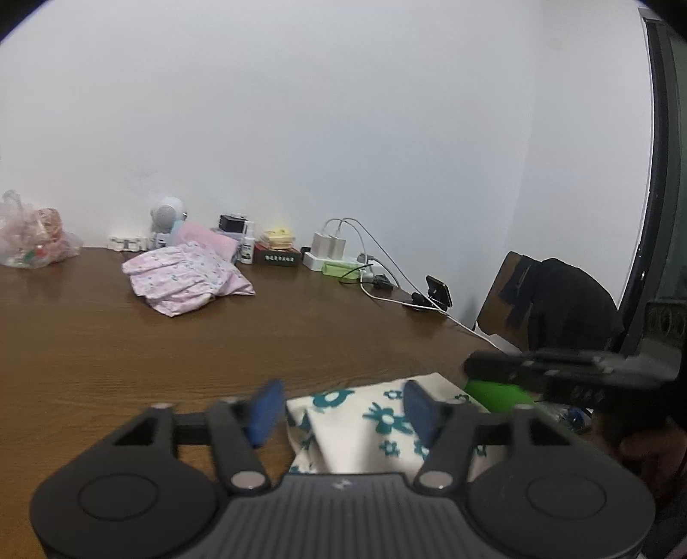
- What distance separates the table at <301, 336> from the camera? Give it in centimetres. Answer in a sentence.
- The table at <301, 336> has a depth from the camera of 42.9 cm.
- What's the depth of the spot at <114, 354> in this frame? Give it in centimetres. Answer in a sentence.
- The distance from the camera to the spot at <114, 354> is 27.2 cm.
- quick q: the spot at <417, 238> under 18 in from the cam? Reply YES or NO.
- NO
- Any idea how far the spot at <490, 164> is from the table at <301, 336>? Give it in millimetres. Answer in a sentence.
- The direct distance between the spot at <490, 164> and the table at <301, 336> works out to 1044 mm.
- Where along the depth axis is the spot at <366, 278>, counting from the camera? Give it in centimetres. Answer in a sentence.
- The estimated depth of the spot at <366, 278> from the camera is 77.2 cm.
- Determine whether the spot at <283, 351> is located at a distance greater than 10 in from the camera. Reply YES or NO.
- YES
